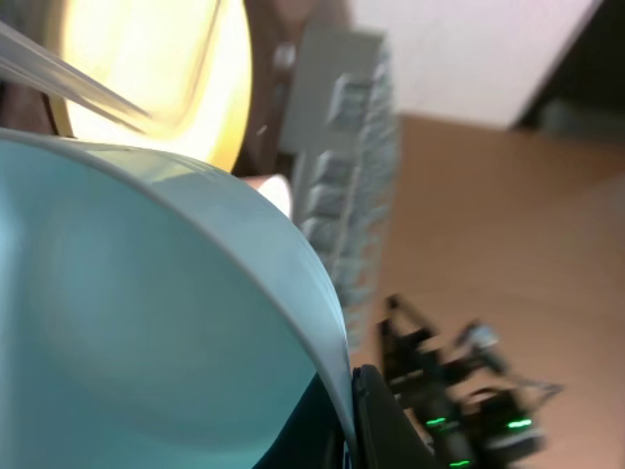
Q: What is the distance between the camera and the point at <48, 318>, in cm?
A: 12.4 centimeters
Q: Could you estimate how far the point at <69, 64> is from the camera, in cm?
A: 20.8 centimeters
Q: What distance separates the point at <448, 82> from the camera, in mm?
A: 891 millimeters
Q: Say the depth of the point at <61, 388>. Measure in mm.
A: 128 millimeters
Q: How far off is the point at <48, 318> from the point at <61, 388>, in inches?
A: 0.9 inches
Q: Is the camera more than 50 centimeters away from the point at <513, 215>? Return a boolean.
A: True
